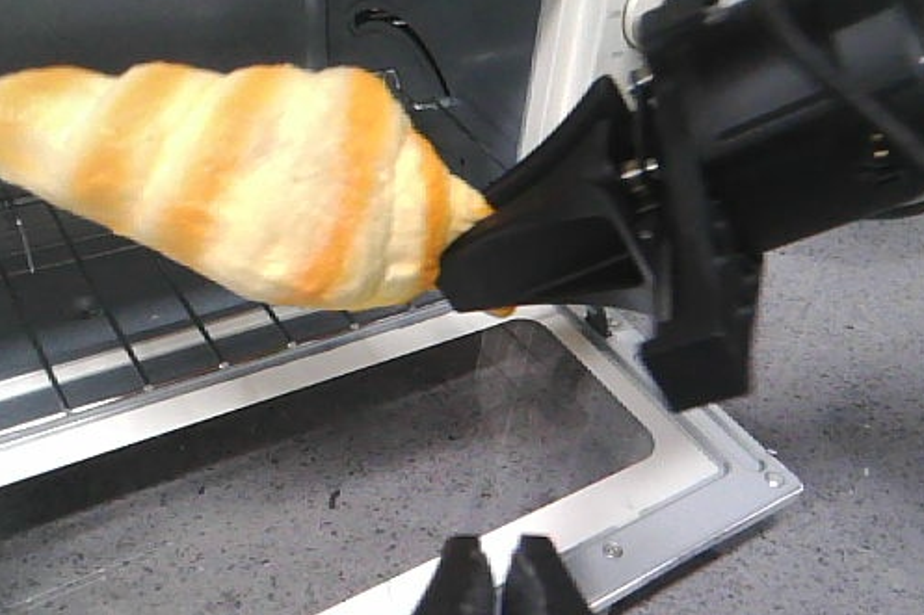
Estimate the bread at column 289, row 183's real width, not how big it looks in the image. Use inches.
2.0in.
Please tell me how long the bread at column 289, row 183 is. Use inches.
4.5in.
